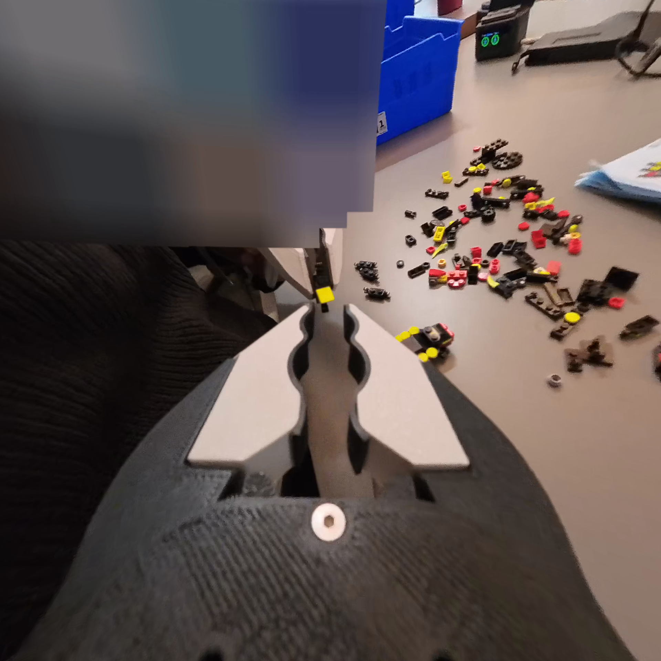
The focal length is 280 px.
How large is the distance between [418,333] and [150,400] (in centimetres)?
19.7

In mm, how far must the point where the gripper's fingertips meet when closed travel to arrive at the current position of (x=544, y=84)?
541

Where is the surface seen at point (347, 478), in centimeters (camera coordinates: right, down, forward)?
(1.2, 10.4, 19.5)

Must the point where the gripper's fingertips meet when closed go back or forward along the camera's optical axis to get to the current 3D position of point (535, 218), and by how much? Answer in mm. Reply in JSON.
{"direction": "forward", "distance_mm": 120}

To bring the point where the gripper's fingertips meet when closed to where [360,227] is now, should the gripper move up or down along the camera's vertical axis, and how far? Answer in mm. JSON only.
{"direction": "up", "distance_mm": 119}

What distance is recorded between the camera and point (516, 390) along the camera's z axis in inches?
7.57

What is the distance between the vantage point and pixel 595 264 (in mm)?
226

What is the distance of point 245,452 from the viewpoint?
0.065 metres

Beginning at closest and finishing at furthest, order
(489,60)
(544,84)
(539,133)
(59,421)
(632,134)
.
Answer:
(59,421) < (632,134) < (539,133) < (544,84) < (489,60)

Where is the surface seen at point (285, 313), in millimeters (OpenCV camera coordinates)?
(-52, -20, 318)

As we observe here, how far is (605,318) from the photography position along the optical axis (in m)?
0.200

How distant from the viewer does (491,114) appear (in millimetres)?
413

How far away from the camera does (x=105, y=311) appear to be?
0.174 m

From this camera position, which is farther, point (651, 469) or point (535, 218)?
point (535, 218)

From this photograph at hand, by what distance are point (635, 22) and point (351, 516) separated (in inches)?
28.21

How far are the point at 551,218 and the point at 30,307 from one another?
38.9 cm

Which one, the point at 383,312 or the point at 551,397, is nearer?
the point at 551,397

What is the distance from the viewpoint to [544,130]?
35.1cm

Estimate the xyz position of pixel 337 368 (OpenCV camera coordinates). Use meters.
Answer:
(0.006, 0.034, 0.250)

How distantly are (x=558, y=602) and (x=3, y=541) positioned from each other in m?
0.169

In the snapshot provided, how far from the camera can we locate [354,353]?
10.5 cm

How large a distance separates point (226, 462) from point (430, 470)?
0.153 feet

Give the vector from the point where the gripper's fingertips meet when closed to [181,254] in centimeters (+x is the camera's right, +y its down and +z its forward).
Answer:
(-17.6, -7.5, 17.4)

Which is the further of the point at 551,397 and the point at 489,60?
the point at 489,60

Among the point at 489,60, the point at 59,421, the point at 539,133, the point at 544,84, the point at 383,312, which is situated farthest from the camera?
the point at 489,60

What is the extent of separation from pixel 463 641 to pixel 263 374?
7.0 cm

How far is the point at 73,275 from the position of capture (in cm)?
15.2
